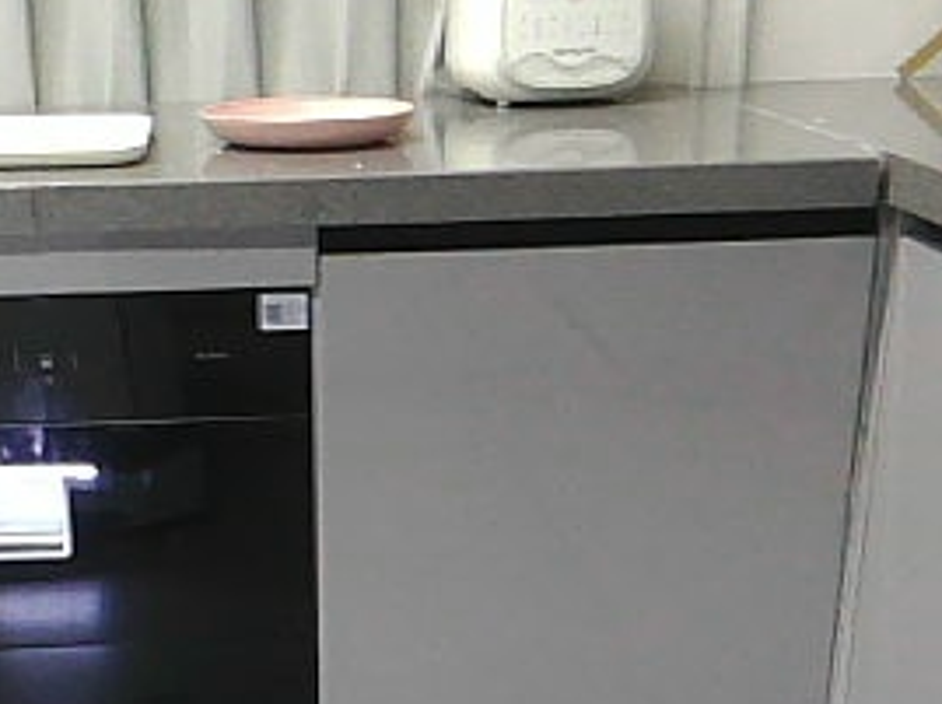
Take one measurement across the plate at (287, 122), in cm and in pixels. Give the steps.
Real span ≈ 18.0 cm
Edges: (204, 122), (407, 122)
Apparent span = 407 - 204 = 203 px
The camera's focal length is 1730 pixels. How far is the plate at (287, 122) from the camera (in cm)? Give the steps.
Distance = focal length × real span / apparent span = 1730 × 18.0 / 203 = 153.4 cm
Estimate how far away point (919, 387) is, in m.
1.357
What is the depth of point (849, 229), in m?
1.409
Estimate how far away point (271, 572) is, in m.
1.511
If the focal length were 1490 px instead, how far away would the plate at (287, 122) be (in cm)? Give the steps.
Distance = focal length × real span / apparent span = 1490 × 18.0 / 203 = 132.1 cm
